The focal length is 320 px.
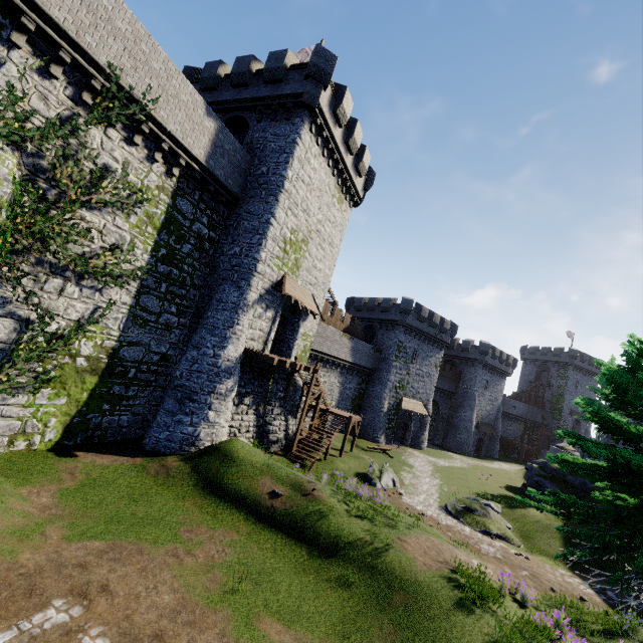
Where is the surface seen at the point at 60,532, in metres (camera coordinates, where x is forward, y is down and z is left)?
(8.91, 5.86, 7.23)

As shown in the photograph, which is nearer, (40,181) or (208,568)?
(208,568)

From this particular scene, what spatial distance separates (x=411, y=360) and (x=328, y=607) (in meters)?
32.7

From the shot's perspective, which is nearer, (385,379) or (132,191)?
(132,191)

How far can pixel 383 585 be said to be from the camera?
10242 mm

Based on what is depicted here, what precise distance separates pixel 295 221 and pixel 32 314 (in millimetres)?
13294

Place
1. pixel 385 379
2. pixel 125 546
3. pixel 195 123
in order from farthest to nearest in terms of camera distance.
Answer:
pixel 385 379 > pixel 195 123 > pixel 125 546

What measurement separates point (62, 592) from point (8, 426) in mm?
7246

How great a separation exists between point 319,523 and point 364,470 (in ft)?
40.5

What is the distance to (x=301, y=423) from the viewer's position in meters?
21.8

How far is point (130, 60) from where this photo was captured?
11914 millimetres

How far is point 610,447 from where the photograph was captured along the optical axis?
7.96 metres

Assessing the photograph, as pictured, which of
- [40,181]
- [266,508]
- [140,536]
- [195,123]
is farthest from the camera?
[195,123]

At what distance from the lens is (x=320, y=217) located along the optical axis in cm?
2233

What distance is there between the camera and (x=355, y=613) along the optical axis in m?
9.21

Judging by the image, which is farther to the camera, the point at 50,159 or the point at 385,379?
the point at 385,379

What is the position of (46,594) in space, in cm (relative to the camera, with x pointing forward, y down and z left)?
(680, 577, 582)

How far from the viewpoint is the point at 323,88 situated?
18.3m

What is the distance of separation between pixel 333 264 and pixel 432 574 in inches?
787

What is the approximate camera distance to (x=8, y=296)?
34.7ft

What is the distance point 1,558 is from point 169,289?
1122 centimetres

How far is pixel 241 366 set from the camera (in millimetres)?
17266

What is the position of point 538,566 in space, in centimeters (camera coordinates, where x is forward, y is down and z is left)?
(1562, 1189, -1052)
